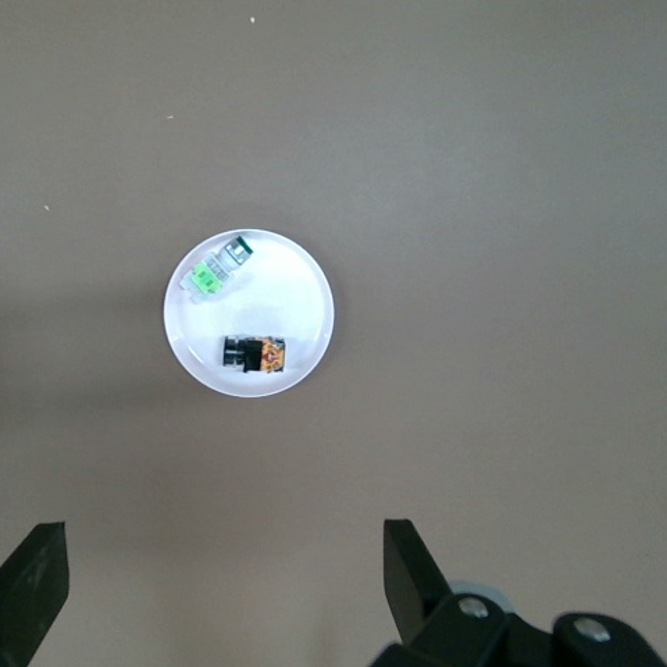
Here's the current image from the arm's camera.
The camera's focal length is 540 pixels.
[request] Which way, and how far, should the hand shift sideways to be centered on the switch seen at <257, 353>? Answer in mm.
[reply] Right: 12 millimeters
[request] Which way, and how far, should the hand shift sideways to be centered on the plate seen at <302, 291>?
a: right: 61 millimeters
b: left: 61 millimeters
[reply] a
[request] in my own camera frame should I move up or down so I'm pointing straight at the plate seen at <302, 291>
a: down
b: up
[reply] b
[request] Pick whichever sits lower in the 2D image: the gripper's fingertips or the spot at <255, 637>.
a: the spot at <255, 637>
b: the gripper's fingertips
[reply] a
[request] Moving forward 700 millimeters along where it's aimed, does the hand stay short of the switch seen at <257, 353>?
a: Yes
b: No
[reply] b
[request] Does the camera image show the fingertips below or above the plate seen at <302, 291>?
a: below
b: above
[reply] a
